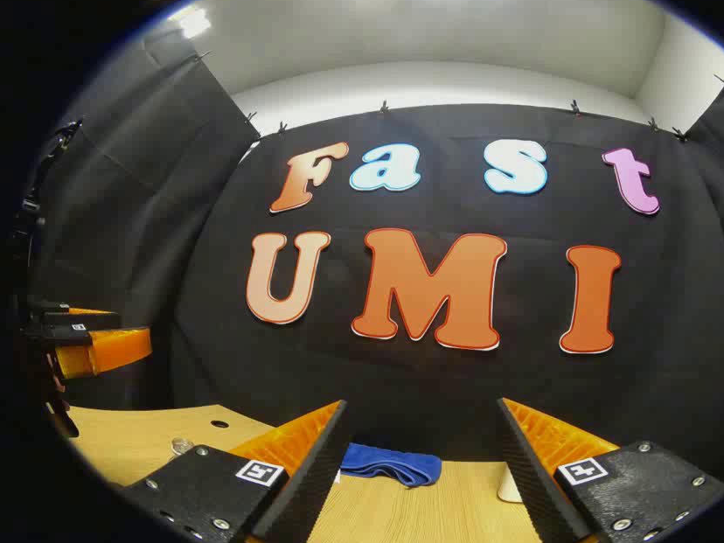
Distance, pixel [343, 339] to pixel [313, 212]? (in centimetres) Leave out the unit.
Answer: 42.0
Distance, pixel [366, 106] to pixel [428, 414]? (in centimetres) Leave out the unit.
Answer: 122.4
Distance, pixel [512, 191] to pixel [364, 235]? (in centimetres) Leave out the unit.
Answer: 39.7
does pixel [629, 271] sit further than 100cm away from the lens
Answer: nope
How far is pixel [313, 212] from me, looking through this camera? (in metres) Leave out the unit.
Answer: 0.798
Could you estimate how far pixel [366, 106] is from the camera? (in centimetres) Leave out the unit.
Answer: 96.1
